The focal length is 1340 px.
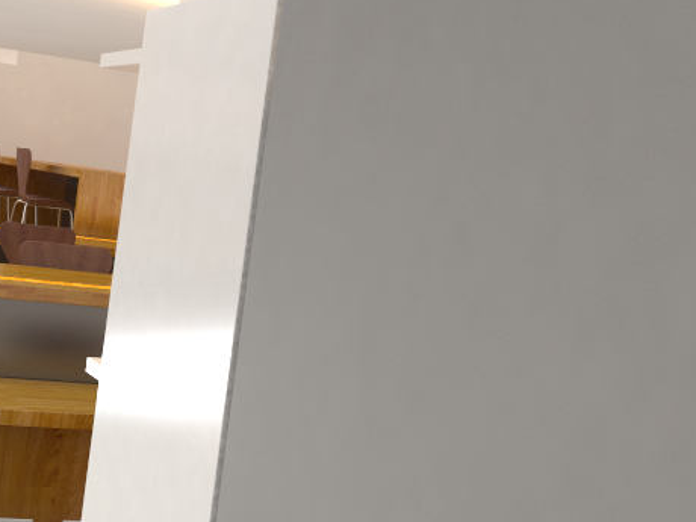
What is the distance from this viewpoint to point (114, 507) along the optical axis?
4.20 ft

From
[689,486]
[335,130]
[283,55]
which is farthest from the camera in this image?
[283,55]

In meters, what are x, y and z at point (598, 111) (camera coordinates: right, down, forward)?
(0.12, -0.07, 0.66)

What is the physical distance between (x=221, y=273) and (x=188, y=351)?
91mm

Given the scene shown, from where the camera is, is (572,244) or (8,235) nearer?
(572,244)

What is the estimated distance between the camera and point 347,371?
2.86 feet

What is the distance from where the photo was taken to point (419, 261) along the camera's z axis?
803 millimetres

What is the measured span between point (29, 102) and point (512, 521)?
10.8 m

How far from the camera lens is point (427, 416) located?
78 centimetres

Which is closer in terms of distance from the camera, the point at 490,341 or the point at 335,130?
the point at 490,341

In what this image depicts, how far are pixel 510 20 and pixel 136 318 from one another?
64cm

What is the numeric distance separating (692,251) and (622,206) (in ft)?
0.18

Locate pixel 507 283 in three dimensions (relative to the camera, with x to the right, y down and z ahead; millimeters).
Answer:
(83, 12, 719)

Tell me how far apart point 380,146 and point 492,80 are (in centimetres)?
13

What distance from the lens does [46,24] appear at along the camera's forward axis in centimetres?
191

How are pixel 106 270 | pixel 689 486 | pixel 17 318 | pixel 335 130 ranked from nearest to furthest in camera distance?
pixel 689 486 → pixel 335 130 → pixel 17 318 → pixel 106 270

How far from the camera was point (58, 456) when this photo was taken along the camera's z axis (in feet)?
14.7

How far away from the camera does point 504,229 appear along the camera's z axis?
0.73 metres

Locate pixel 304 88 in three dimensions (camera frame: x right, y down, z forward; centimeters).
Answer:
(-3, -13, 97)

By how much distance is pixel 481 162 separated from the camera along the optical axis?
75 centimetres

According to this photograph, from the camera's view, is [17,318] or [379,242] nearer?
[379,242]

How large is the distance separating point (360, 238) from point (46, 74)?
10674mm

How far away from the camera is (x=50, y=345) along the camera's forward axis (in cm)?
447
